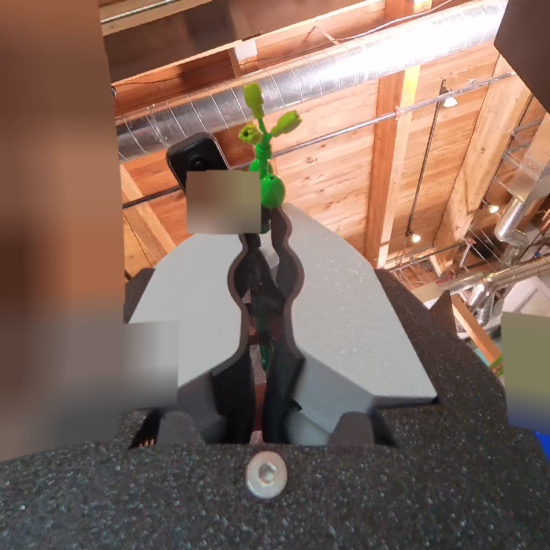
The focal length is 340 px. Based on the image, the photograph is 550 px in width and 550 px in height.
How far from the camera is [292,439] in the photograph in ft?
0.386

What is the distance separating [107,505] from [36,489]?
1.4 centimetres

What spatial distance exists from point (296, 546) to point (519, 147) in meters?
5.009

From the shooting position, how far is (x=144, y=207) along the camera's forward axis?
2.948 metres

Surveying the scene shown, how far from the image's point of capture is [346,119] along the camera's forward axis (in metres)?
3.034

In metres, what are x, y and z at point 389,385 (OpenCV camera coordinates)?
(0.022, 0.020, 0.069)

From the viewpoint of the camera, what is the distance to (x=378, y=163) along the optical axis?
3.489 meters

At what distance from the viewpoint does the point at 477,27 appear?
1909 mm

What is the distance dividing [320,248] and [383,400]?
47 millimetres

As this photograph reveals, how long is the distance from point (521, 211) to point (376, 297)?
191.42 inches

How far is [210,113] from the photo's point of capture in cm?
187.3

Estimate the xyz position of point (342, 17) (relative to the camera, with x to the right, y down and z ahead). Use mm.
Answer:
(489, -1882, 2283)

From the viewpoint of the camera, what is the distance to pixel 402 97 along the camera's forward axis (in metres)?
2.595

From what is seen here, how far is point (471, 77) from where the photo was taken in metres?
3.134

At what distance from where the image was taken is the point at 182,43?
1.522m

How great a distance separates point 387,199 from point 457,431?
388.7 cm

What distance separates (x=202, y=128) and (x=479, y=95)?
3031mm

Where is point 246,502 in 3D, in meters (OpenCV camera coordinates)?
(-0.004, 0.030, 0.050)
